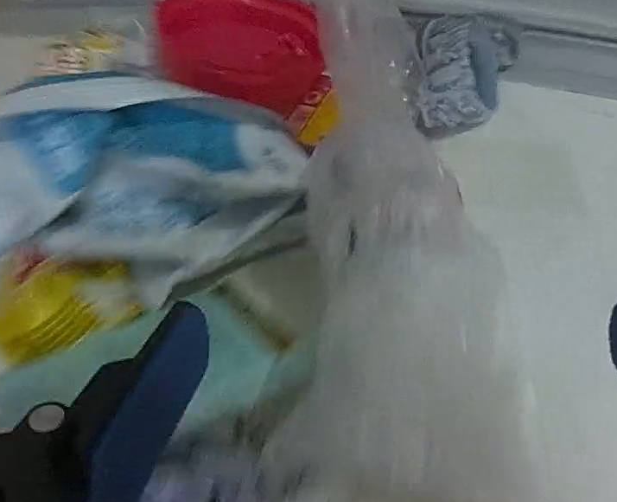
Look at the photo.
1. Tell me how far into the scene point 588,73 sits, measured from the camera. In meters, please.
I'd estimate 0.204m.
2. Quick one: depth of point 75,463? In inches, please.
2.9in or so.
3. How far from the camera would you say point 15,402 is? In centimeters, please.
Looks like 14.3cm.
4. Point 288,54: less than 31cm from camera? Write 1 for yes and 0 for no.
1
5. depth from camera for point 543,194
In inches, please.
I'd estimate 7.2in.
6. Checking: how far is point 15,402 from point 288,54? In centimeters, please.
About 16.3cm.
